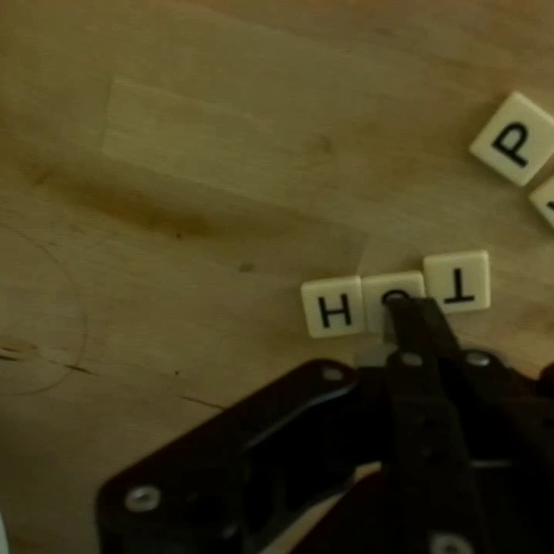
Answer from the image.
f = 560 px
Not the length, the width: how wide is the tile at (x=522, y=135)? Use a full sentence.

The tile at (x=522, y=135) measures 19 millimetres across.

